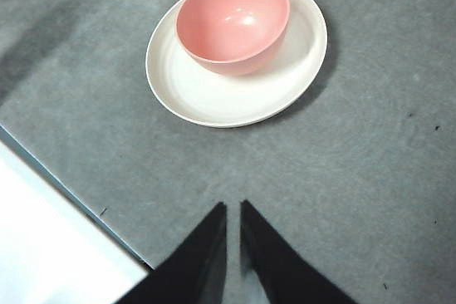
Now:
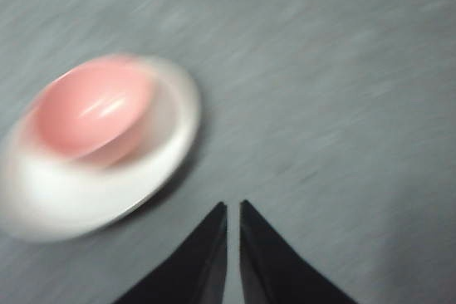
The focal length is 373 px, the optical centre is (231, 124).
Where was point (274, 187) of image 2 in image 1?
[397, 128]
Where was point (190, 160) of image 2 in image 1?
[317, 85]
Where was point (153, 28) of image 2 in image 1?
out of view
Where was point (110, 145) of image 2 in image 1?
[254, 59]
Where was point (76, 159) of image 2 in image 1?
[222, 65]
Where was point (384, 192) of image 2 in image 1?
out of view
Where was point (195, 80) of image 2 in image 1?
[332, 5]
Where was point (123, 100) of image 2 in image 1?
[261, 14]
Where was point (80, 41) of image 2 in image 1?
out of view
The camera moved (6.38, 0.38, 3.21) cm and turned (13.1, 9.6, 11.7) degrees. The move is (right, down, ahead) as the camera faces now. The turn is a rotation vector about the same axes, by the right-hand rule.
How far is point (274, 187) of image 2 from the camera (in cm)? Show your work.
Match in image 1: (397, 128)
Lens distortion: small
With the camera's turn undone = (397, 128) rotated by (-13.1, -9.6, -11.7) degrees = (335, 185)
Disparity in x = 335 - 274 = 61 px
Pixels from centre = 335 - 231 = 104 px
Depth = (focal length × move right - pixels from centre × move ahead) / disparity = (373 × 6.38 - 104 × 3.21) / 61 = (2379.74 - 333.84) / 61 = 2045.9 / 61 = 33.5 cm
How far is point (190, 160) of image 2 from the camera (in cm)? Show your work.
Match in image 1: (317, 85)
Lens distortion: small
With the camera's turn undone = (317, 85) rotated by (-13.1, -9.6, -11.7) degrees = (252, 160)
Disparity in x = 252 - 190 = 62 px
Pixels from centre = 252 - 231 = 21 px
Depth = (focal length × move right - pixels from centre × move ahead) / disparity = (373 × 6.38 - 21 × 3.21) / 62 = (2379.74 - 67.41) / 62 = 2312.33 / 62 = 37.3 cm
